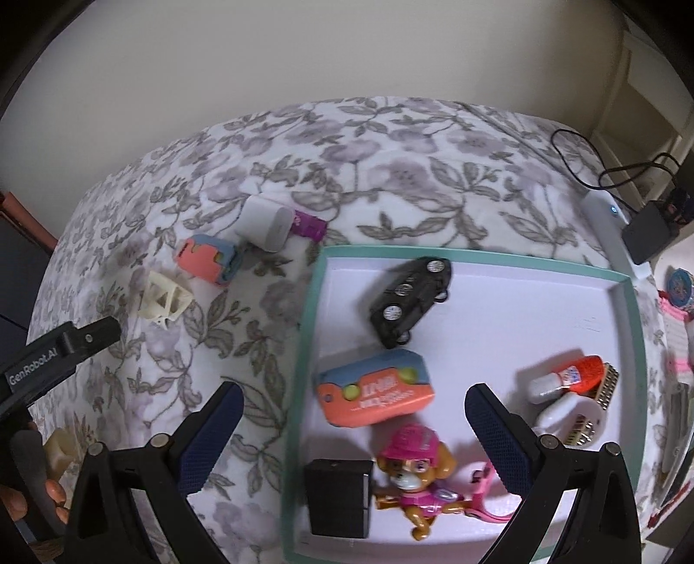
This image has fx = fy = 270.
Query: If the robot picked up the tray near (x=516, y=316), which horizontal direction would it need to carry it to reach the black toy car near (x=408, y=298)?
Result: left
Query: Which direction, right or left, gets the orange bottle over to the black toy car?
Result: left
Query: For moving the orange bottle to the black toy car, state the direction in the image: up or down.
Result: up
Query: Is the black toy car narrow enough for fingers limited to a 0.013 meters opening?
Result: nope
